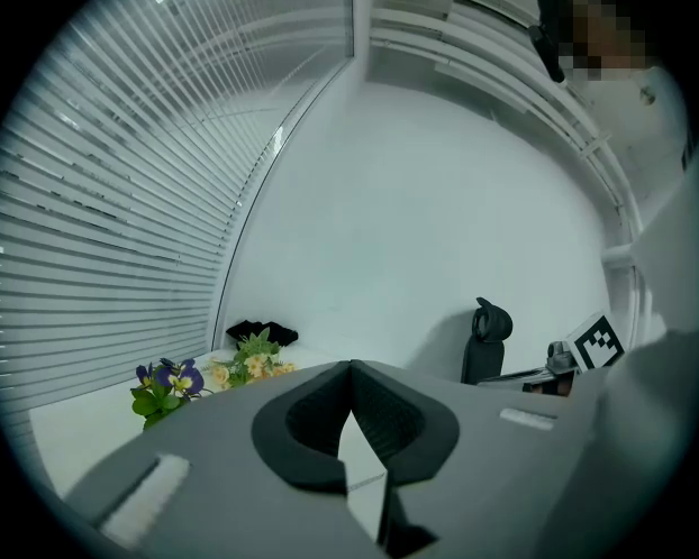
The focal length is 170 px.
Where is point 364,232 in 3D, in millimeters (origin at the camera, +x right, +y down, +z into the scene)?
(69, -213, 752)

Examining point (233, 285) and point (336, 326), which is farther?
point (336, 326)

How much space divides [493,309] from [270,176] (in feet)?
2.937

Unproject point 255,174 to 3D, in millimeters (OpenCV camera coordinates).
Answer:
(-305, -340, 458)

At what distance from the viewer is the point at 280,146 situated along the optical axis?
47.3cm

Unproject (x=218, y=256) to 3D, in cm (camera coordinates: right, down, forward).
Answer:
(-39.1, -6.8, 43.3)

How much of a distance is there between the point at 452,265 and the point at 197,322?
39.33 inches

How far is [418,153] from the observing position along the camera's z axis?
30.86 inches

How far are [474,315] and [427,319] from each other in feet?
0.714

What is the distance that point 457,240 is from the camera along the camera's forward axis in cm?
73.2

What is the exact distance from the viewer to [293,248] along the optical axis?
0.756 meters

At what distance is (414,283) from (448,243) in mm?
271

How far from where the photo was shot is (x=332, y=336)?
2.351 ft

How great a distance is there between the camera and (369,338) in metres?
0.709

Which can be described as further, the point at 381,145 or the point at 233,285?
the point at 381,145

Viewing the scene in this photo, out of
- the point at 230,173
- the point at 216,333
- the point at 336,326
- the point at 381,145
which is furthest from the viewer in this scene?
the point at 381,145

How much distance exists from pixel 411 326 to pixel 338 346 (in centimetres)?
33.2

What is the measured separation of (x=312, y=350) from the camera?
27.37 inches

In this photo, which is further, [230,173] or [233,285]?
[233,285]

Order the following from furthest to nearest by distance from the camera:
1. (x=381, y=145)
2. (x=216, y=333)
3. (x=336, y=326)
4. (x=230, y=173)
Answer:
(x=381, y=145) > (x=336, y=326) > (x=216, y=333) > (x=230, y=173)

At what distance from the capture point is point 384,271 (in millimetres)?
733

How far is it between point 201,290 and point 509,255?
133.7 cm

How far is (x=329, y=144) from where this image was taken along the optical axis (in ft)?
2.627
